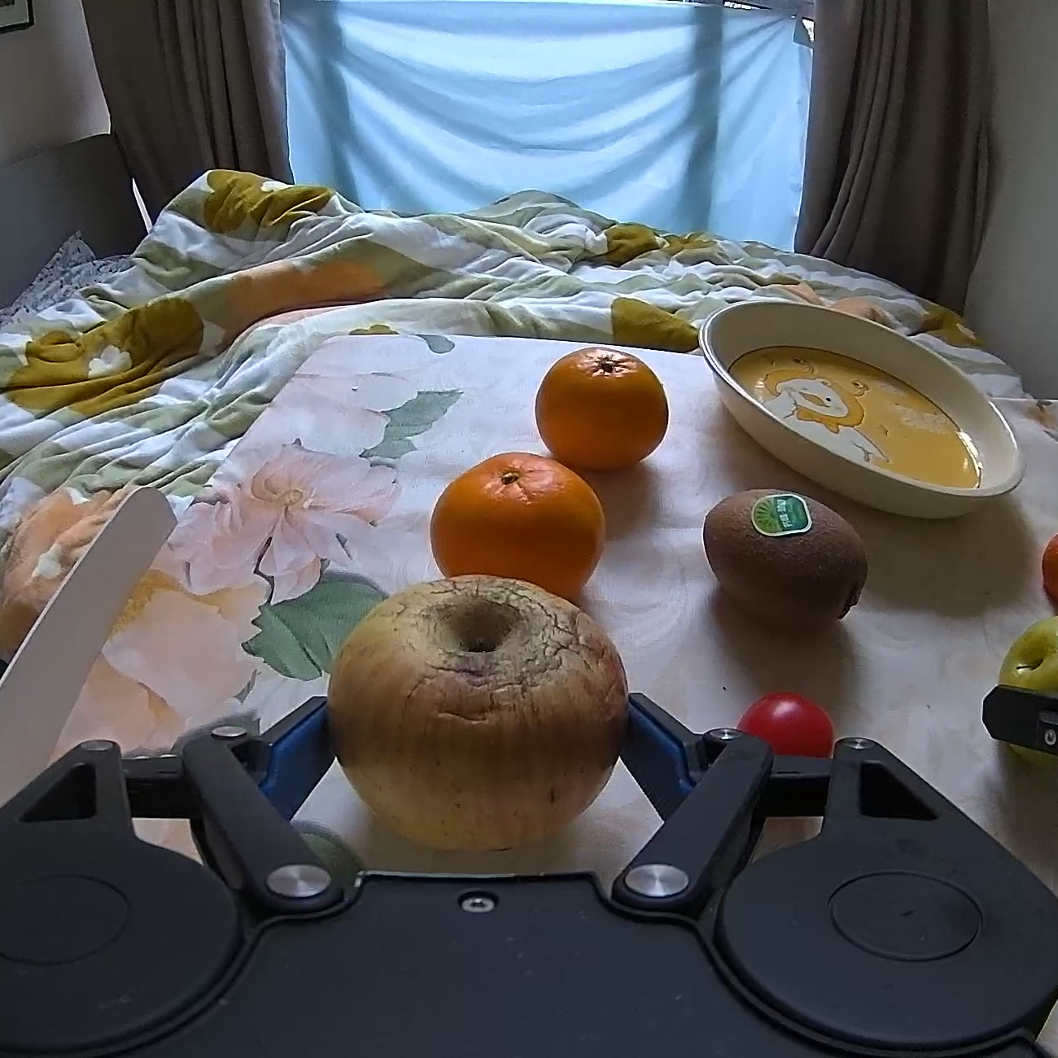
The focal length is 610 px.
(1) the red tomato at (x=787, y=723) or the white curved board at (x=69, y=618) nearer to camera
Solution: the red tomato
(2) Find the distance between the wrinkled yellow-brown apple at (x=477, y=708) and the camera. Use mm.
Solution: 112 millimeters
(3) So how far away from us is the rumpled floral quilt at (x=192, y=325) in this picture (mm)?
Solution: 789 millimeters
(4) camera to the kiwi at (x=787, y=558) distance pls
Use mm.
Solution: 177 millimeters
